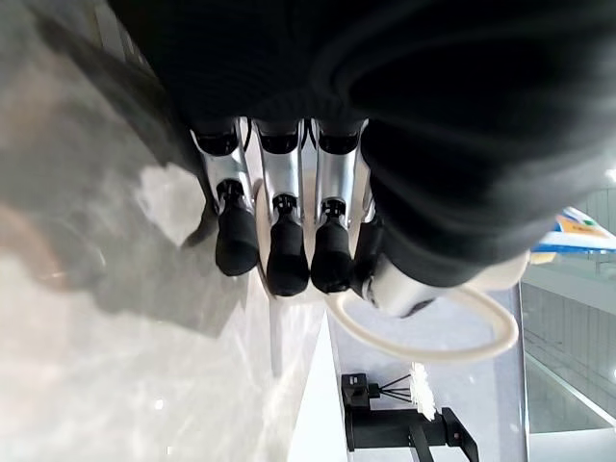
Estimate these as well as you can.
| depth to the spot at (108,342) | 2.9 inches. |
| viewer distance to the spot at (207,97) | 2.8 inches. |
| the spot at (99,71) depth | 3.0 inches. |
| depth at the spot at (378,278) | 4.0 inches. |
